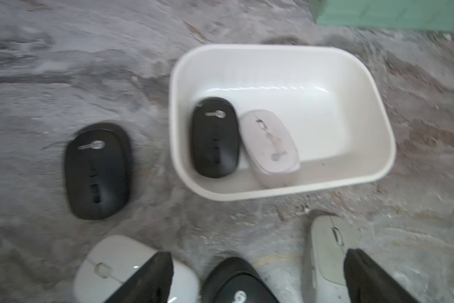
The loose white mouse @ 111,271 is the target. How far do I shift sideways and vertically to align? Measure in millimeters. Answer in JSON. Use signs: + is left and down. Answer: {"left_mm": 141, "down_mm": 107}
Find the distance between the loose white mouse @ 111,271 and the camera. Measure in millimeters. Answer in JSON. Answer: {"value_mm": 199}
